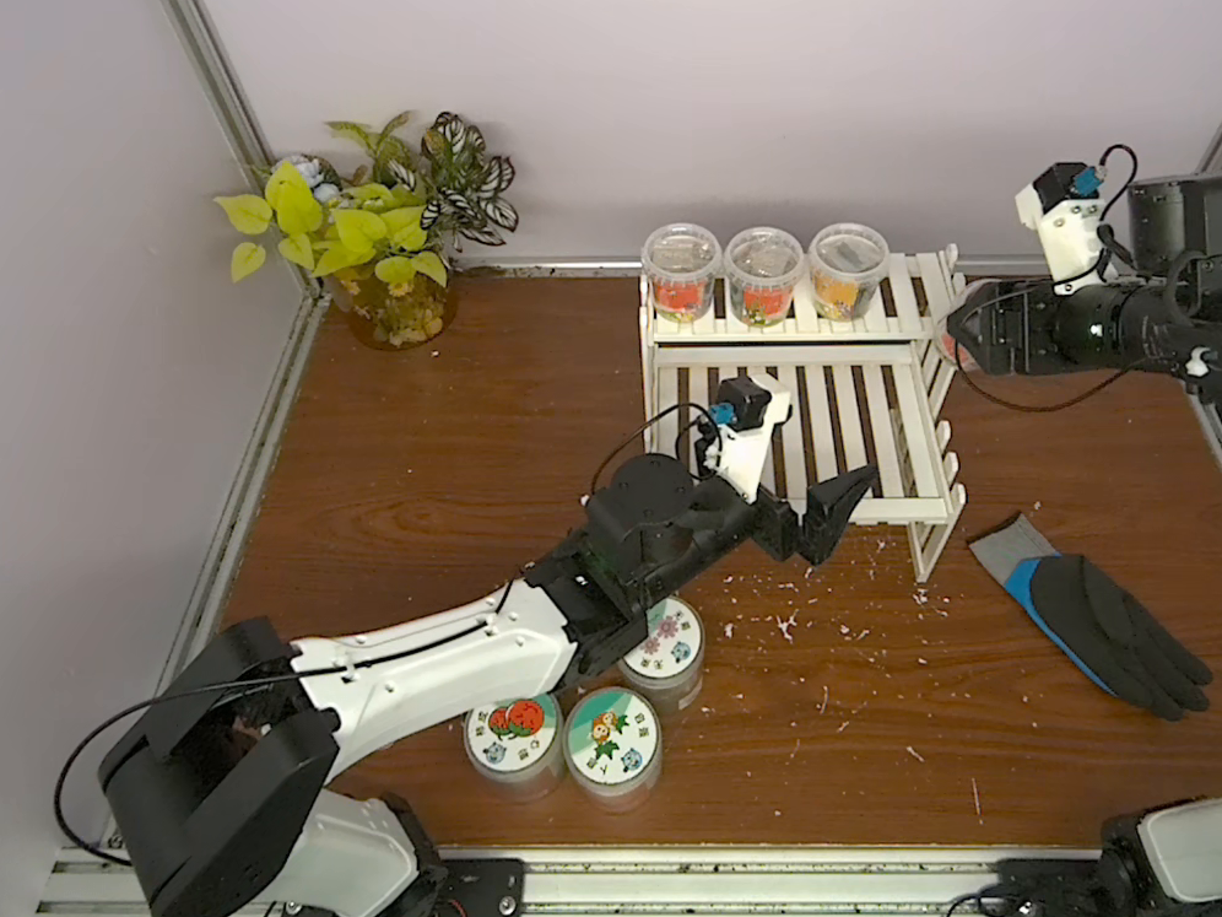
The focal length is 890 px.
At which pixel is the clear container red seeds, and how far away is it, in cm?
(681, 259), 77.1 cm
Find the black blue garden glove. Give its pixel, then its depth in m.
(1136, 658), 0.866 m
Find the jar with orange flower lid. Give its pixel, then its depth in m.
(614, 738), 0.761 m
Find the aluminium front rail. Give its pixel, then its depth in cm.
(603, 910), 76.4 cm
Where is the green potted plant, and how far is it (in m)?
(380, 221), 0.975 m
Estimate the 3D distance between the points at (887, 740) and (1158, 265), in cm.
53.1
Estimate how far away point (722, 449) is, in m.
0.647
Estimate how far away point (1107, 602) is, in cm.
89.9
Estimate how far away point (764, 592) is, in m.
0.936
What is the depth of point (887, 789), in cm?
81.3
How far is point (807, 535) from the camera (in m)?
0.672
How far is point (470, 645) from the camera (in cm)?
53.5
